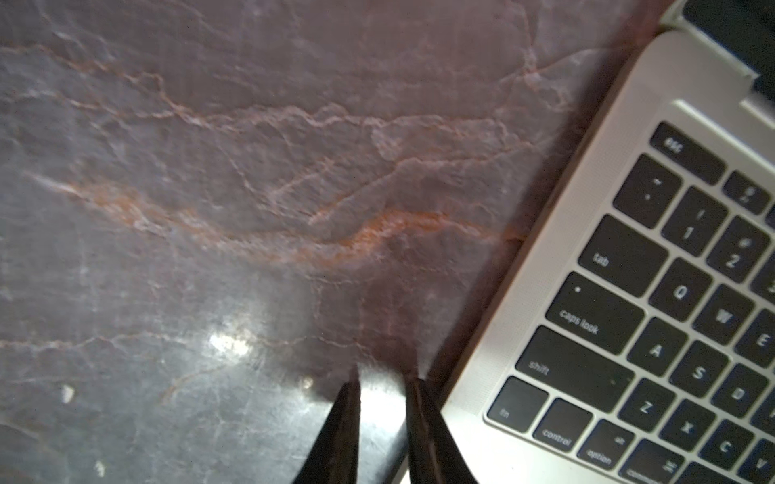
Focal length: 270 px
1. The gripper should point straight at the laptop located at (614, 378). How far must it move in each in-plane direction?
right by 80 mm, up by 4 mm
